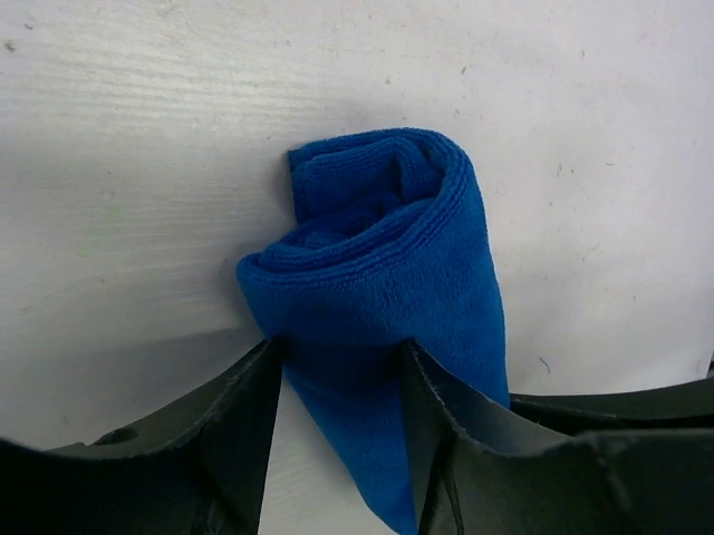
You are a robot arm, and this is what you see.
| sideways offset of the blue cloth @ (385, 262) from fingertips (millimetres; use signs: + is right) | 14 |
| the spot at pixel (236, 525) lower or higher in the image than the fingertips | lower |
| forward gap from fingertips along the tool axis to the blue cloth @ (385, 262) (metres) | 0.005 |
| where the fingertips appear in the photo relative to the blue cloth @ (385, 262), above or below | below |
